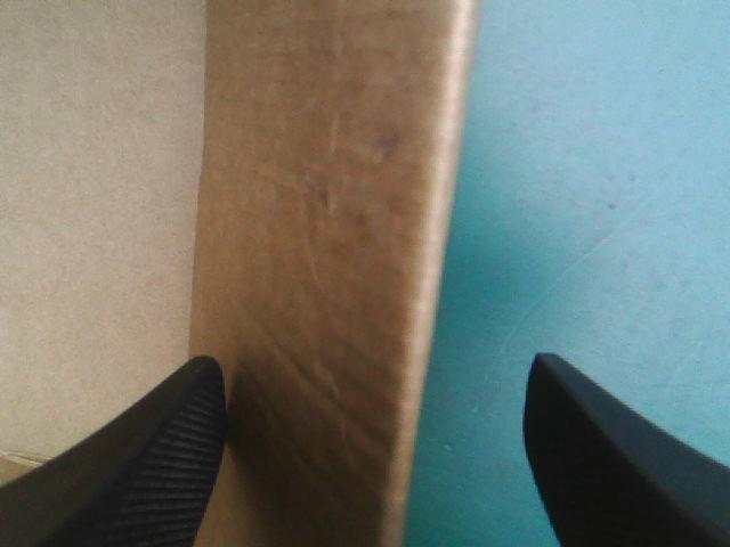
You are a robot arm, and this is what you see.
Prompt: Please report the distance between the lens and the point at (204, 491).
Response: It's 0.110 m away.

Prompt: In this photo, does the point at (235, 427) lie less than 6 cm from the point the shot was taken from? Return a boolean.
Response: False

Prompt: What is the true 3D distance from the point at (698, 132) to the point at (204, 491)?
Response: 0.154 m

